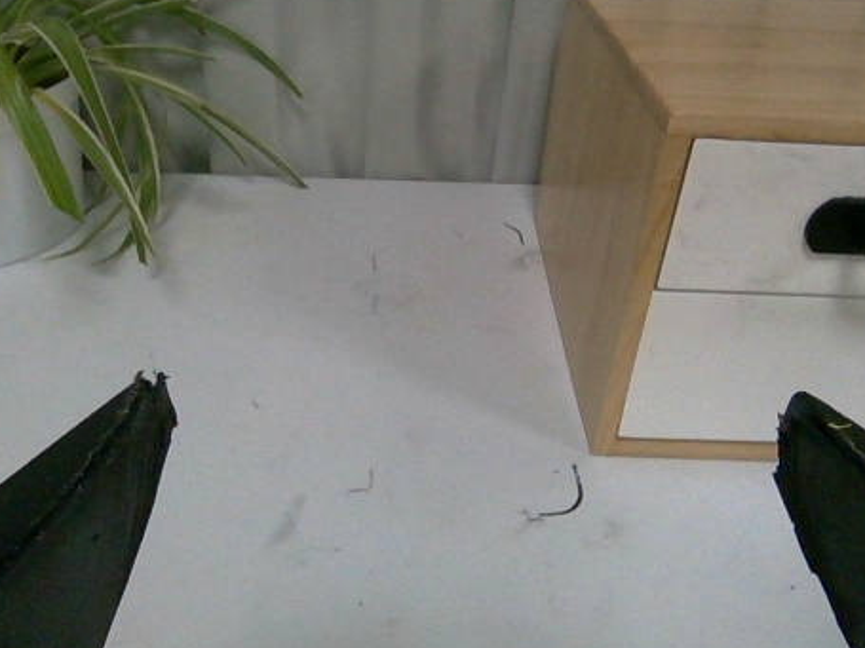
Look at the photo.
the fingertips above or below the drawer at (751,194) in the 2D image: below
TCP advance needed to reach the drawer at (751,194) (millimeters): 222
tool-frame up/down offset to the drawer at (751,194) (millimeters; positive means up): -88
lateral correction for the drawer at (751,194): right
